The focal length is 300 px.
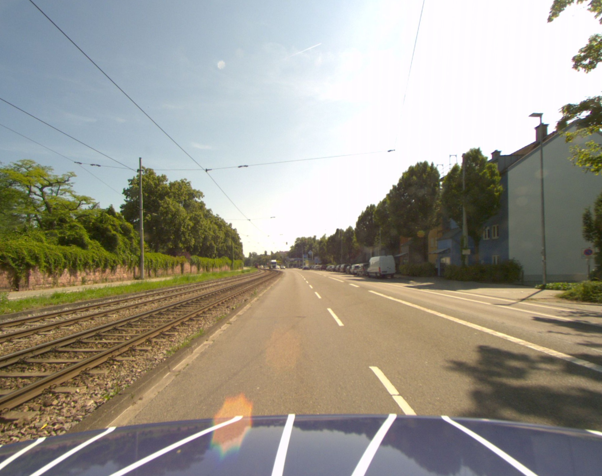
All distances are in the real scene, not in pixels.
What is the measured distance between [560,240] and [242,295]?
26.3 metres

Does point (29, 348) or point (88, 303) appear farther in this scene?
point (88, 303)

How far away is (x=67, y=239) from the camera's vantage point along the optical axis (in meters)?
19.6

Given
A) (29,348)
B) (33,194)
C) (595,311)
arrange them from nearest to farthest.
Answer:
(29,348) < (595,311) < (33,194)

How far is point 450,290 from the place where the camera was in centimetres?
1943

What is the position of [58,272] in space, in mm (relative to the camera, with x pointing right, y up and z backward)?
(-14816, -2131, -17638)

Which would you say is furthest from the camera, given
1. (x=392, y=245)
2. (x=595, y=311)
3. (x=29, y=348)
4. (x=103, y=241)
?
(x=392, y=245)

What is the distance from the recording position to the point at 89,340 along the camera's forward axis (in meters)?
6.49

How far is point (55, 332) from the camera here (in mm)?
7385

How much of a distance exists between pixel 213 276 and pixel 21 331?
24865 millimetres

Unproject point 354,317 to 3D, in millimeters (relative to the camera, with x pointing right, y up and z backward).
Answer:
(1602, -2460, -9038)

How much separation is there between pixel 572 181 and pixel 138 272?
38.7m

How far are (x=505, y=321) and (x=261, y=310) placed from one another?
7.53 metres

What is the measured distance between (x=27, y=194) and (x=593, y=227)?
4877cm

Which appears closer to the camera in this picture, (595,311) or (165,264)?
(595,311)

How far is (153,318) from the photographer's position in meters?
9.50

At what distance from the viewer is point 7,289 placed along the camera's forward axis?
1433 cm

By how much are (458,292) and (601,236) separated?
7107 millimetres

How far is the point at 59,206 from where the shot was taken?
37.6 metres

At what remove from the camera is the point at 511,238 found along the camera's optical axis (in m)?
25.4

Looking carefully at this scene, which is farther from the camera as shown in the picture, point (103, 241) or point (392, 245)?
point (392, 245)

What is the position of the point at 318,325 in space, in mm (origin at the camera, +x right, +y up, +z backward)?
(461, -2405, -7999)

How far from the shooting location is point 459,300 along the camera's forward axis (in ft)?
44.4
